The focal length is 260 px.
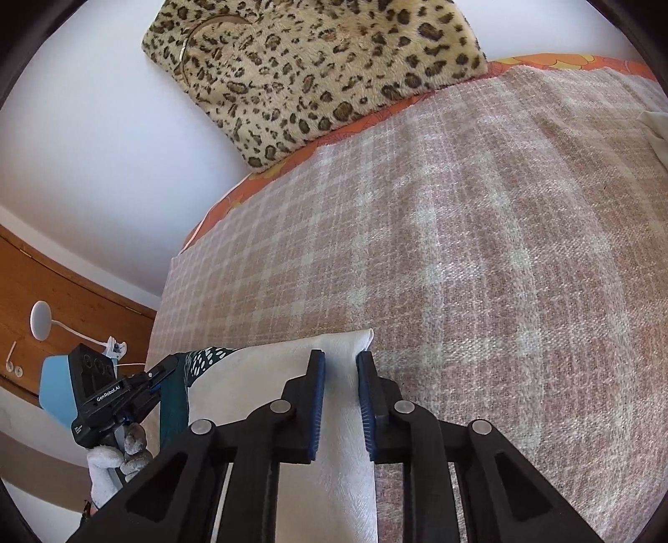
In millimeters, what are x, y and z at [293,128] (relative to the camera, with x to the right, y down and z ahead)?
(-53, -201, 274)

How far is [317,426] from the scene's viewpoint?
0.236 feet

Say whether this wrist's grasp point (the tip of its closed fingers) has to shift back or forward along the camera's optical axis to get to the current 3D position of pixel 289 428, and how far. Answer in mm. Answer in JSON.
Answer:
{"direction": "back", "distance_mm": 60}

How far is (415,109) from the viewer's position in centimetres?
18.5

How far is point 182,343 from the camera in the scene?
0.298m

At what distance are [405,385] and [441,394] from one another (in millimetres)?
19

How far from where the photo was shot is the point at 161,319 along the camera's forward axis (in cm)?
43.0

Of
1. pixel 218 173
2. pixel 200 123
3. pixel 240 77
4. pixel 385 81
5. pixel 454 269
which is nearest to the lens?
pixel 454 269

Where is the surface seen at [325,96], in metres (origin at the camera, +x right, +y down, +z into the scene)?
(-0.012, -0.219, 0.232)

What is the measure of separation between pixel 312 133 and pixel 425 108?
14.7cm

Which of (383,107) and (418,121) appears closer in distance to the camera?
(418,121)

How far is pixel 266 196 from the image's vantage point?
0.292 metres

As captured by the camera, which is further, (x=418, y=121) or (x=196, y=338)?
(x=196, y=338)

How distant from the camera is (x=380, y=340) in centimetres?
12.8

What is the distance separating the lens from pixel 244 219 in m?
0.309

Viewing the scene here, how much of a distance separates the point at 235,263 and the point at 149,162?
1.513ft

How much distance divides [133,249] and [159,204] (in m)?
0.451

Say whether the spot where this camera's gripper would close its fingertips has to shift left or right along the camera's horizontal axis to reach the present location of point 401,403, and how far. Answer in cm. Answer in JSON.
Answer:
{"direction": "right", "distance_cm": 2.1}

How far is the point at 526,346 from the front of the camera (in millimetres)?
82

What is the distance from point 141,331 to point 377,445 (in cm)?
173.1

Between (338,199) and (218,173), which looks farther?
(218,173)

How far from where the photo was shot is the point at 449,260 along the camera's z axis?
0.392 feet

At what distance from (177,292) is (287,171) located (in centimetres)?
29.6

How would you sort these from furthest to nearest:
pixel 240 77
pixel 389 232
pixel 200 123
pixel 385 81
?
pixel 200 123, pixel 240 77, pixel 385 81, pixel 389 232

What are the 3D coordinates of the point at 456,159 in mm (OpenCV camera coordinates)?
(79, -84, 139)

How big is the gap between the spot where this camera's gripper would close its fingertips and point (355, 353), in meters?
0.022

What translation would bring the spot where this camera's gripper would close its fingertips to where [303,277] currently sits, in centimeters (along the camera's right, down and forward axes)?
(-2.5, -4.5, 5.7)
